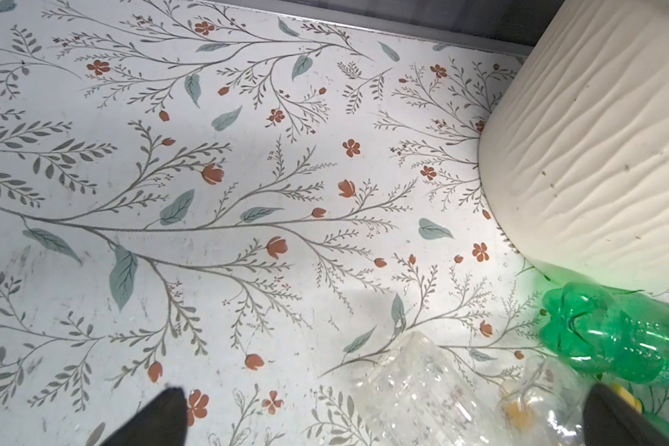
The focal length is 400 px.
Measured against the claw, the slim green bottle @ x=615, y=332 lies right.
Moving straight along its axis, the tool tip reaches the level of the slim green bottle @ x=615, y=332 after 0.144 m.
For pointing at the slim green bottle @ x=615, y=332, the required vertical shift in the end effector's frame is down.
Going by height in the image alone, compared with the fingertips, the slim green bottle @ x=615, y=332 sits higher.
